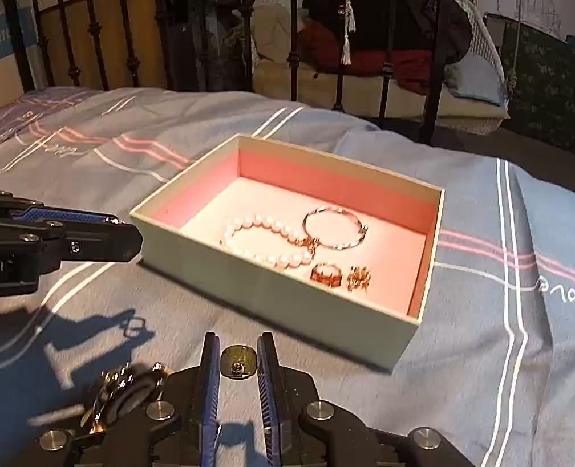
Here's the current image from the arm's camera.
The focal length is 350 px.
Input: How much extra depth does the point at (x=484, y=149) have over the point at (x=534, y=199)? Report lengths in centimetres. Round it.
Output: 130 centimetres
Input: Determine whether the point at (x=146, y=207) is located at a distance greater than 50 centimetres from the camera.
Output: Nope
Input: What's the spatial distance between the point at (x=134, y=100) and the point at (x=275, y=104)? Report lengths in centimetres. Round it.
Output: 25 centimetres
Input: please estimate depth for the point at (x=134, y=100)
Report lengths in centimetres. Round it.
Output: 53 centimetres
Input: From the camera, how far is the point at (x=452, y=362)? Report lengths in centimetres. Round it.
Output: 19 centimetres
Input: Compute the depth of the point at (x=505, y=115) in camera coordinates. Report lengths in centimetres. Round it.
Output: 114 centimetres
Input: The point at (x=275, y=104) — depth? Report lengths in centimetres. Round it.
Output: 50 centimetres
